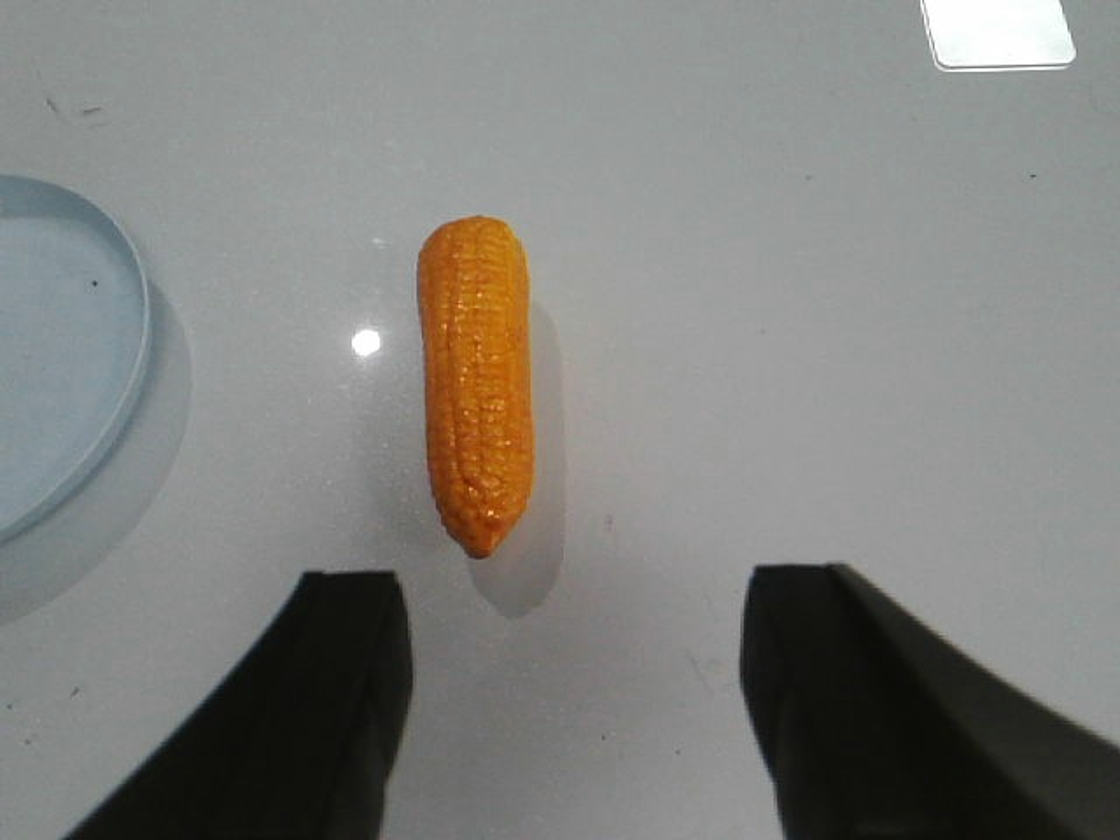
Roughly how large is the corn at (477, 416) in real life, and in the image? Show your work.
True size ≈ 13.2 cm
Edges: (470, 217), (482, 557)
Size in pixels = √((482 − 470)² + (557 − 217)²) = 340 px
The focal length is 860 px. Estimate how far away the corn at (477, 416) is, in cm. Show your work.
Distance from the camera = focal length × true size ÷ size in pixels = 860 × 13.2 ÷ 340 = 33.4 cm
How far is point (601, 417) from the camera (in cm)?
34.7
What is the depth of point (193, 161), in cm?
41.3
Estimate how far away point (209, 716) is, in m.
0.085
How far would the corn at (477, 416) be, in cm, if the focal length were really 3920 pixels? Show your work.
Distance from the camera = focal length × true size ÷ size in pixels = 3920 × 13.2 ÷ 340 = 152.2 cm
